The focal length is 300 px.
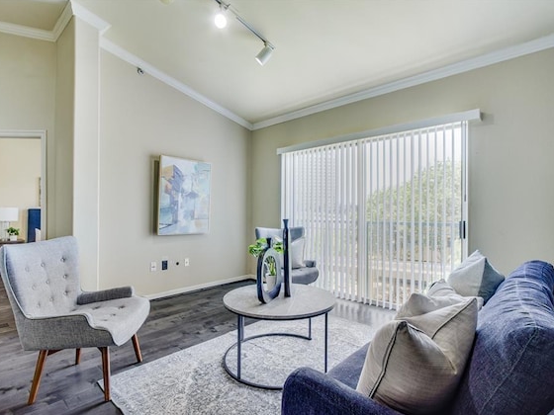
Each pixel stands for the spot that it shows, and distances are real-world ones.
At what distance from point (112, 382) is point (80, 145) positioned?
225 cm

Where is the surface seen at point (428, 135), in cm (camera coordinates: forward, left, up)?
(314, -162, 76)

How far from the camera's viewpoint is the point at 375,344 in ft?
2.83

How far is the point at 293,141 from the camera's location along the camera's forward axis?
14.9 feet

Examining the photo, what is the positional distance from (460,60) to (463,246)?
1.83 m

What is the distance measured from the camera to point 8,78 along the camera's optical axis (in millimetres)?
3268

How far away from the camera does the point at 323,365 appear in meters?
2.20

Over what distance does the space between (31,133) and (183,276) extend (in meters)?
2.38

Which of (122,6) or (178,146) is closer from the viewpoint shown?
(122,6)

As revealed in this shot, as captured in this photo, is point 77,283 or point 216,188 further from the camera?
point 216,188

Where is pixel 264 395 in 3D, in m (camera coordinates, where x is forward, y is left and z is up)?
(1.86, 0.07, -1.17)

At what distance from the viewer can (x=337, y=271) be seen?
391 cm

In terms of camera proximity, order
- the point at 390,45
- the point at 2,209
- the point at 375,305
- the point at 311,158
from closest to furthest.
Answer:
the point at 390,45 → the point at 375,305 → the point at 311,158 → the point at 2,209

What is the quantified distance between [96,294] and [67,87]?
2180mm

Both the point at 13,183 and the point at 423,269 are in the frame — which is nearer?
the point at 423,269

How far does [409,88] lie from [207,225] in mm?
3145

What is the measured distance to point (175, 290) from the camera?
4103 mm

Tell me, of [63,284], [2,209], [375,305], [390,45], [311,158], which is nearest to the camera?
[63,284]

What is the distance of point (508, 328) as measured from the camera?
0.73 metres

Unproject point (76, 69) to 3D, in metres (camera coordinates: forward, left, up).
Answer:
(3.03, 1.98, 1.36)

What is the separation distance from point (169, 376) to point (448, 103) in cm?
351

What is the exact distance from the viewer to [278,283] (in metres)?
2.25

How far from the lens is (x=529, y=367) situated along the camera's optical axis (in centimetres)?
63
